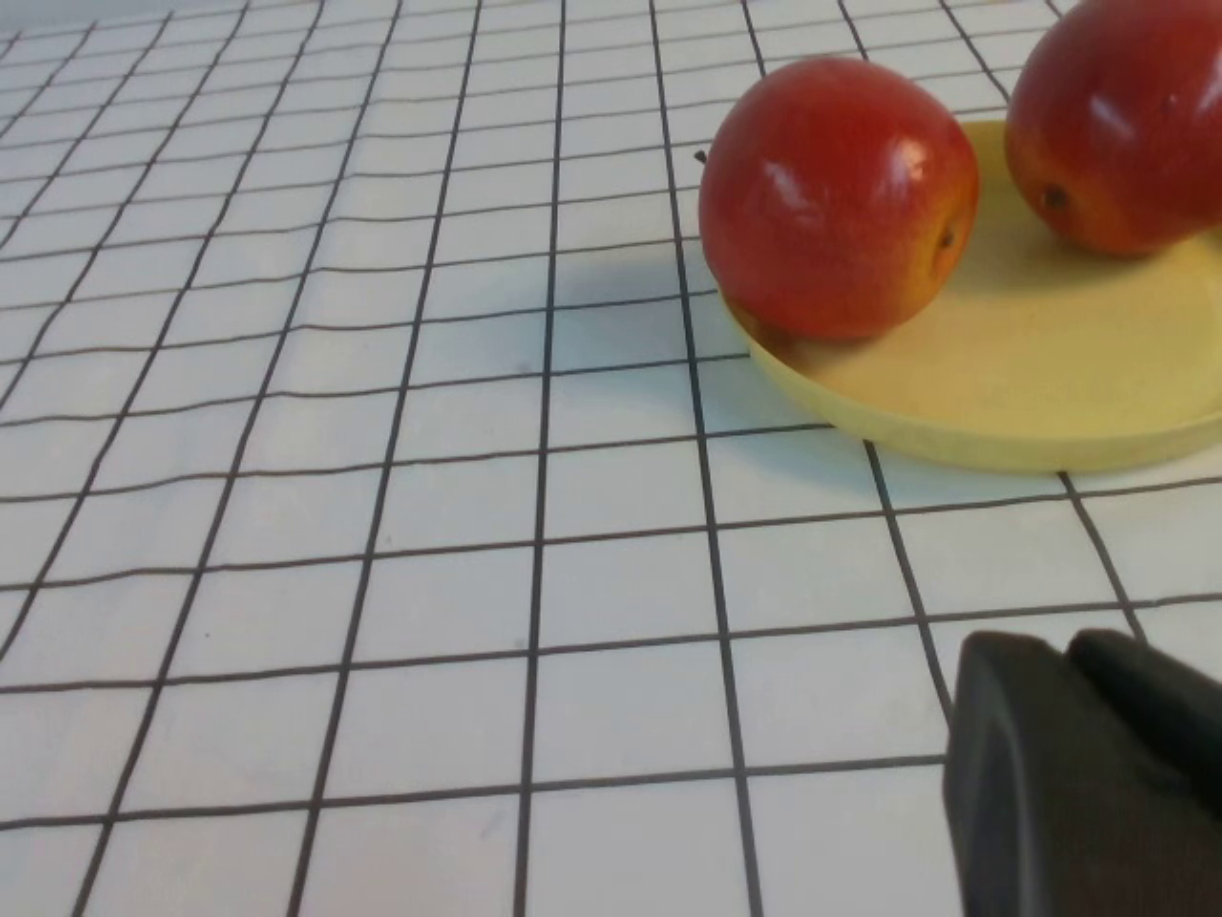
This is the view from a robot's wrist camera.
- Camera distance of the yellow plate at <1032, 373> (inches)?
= 13.7
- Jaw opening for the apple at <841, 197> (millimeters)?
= 80
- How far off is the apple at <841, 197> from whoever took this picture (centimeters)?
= 32.0
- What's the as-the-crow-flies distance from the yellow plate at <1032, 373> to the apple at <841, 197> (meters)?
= 0.082
